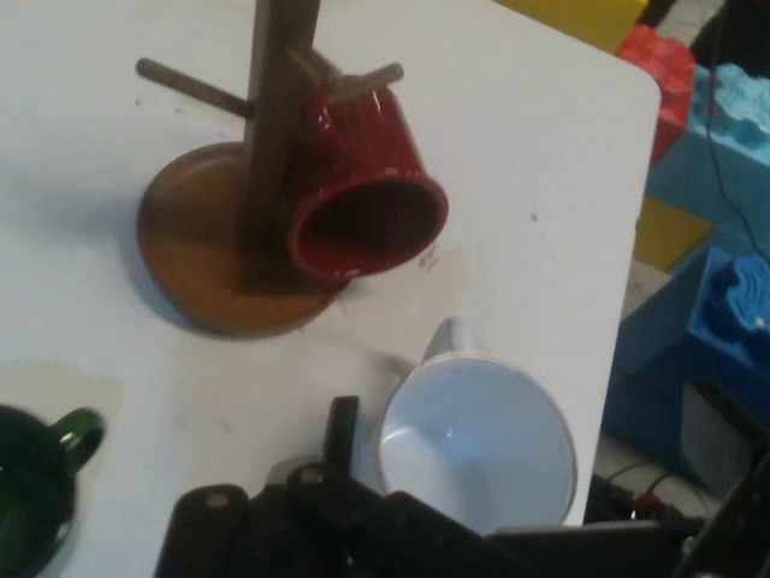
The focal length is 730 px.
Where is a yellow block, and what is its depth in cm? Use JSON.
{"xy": [599, 23], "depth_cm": 98.9}
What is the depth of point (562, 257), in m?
0.581
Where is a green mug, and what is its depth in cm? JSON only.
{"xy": [41, 456], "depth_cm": 36.1}
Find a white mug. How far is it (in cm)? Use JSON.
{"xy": [472, 438], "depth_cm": 44.5}
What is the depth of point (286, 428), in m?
0.453
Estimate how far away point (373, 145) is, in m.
0.421
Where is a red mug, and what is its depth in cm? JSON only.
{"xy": [367, 210], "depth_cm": 49.9}
